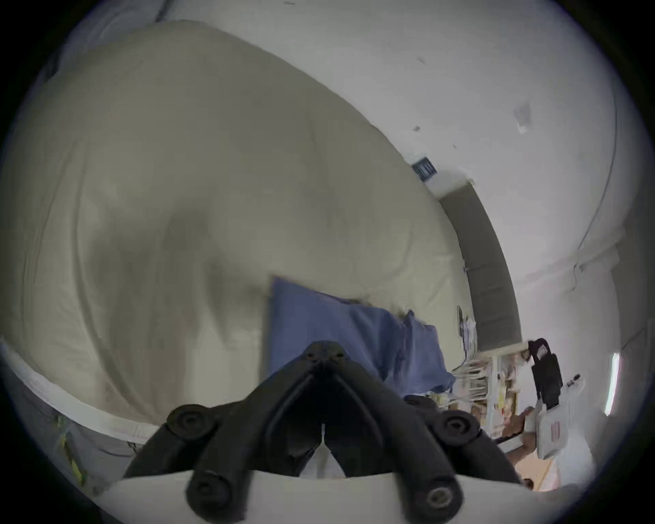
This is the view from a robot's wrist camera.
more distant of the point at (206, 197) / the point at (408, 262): The point at (408, 262)
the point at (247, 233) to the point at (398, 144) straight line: 121 cm
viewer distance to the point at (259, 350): 17 cm
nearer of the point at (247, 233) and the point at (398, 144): The point at (247, 233)
